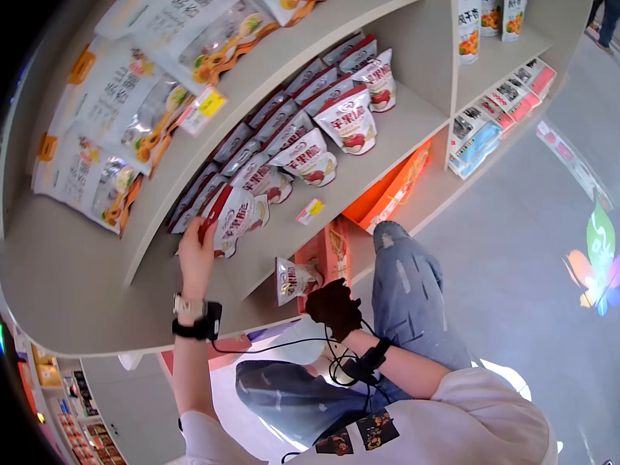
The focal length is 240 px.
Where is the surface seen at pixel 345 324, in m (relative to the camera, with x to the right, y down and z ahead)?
(0.066, 0.181, 0.443)

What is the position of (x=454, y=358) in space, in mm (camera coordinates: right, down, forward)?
(265, 243, 345)

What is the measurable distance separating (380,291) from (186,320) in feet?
1.140

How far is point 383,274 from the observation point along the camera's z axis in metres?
0.423

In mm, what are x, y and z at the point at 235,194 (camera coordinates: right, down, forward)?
(-125, -63, 382)

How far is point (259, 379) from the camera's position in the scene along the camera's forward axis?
0.566 meters

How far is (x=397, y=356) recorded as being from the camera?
357mm

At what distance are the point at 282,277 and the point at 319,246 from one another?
18.2cm

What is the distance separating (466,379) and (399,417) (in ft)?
0.431

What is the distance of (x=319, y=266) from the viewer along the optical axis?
719 millimetres

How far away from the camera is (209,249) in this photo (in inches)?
13.76

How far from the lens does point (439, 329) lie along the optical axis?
360 millimetres

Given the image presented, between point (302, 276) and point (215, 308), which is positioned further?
point (302, 276)

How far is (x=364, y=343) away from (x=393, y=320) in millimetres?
68

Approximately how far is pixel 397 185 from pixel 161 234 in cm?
71.5

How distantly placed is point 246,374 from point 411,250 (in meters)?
0.569

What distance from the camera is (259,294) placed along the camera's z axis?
69.0 cm

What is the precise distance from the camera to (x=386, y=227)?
0.483m

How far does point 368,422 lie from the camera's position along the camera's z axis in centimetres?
26.0
